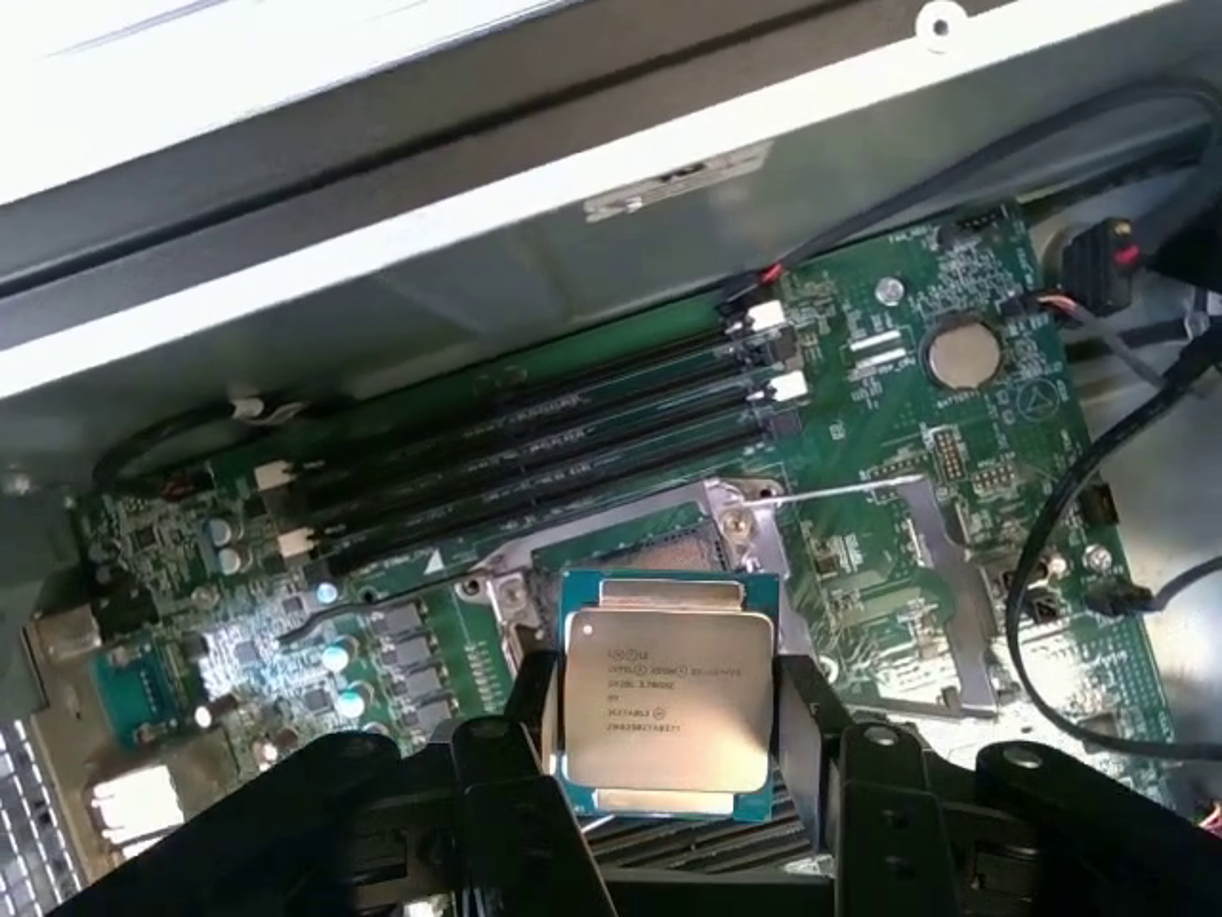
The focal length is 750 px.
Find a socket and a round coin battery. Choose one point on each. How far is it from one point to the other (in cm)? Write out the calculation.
Socket: at (640, 545), depth ≈ 22.5 cm
Round coin battery: at (965, 352), depth ≈ 21.7 cm
Offset in the image plane ≈ 11.0 cm
Depth offset = 22.5 - 21.7 = 0.8 cm
Straight-line distance = √(offset in the image plane² + depth offset²) = √(11.0² + 0.8²) = 11.0 cm
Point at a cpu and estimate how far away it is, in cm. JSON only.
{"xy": [667, 698], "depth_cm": 13.8}
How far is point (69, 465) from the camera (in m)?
0.182
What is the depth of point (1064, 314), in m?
0.222
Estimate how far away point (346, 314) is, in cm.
14.1
